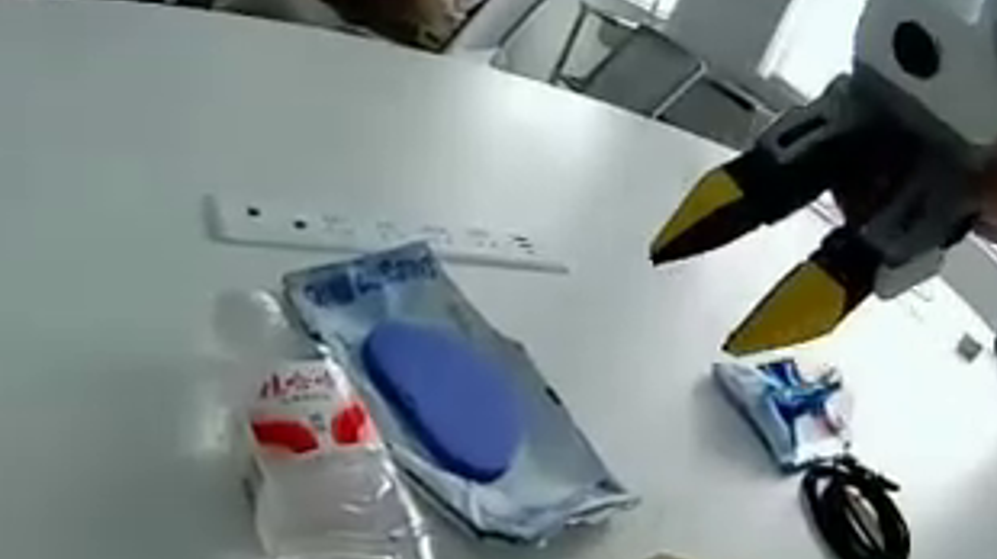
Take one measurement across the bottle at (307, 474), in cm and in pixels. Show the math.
Physical size ≈ 5.4 cm
Edge pixels: (251, 496), (383, 445)
Size in the image = sqrt((383 - 251)^2 + (496 - 445)^2) = 142 px
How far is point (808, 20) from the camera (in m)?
2.252
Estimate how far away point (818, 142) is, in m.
0.237
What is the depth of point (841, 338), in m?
0.712
